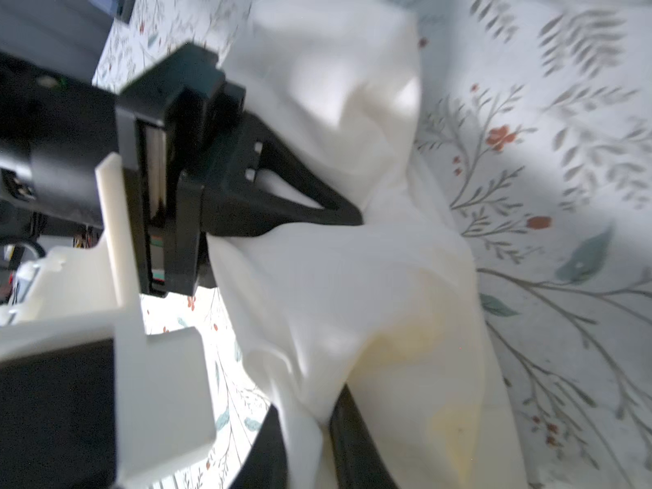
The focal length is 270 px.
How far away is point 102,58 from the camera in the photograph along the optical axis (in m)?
0.500

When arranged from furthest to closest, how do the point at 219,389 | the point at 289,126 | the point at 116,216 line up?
the point at 219,389 → the point at 289,126 → the point at 116,216

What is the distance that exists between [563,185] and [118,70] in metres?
0.628

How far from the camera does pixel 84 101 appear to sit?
0.105 m

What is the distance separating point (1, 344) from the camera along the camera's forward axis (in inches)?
2.21

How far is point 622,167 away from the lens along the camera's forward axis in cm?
13.0

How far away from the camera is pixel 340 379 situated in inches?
3.13

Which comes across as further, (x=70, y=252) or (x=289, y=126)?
(x=289, y=126)

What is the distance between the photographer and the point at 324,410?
0.076 meters

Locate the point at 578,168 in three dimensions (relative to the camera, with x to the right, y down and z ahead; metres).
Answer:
(0.123, -0.035, 0.138)

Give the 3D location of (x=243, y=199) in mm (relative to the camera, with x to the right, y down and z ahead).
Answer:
(-31, -16, 102)

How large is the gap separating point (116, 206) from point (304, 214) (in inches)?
2.53

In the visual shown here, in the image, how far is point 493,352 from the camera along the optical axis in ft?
0.496

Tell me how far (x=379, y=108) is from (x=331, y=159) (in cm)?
3.7

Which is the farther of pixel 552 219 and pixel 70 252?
pixel 552 219

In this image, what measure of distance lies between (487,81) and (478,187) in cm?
5.7

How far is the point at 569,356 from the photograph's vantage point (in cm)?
13.6

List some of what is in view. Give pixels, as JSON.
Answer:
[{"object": "white shorts", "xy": [360, 296]}]
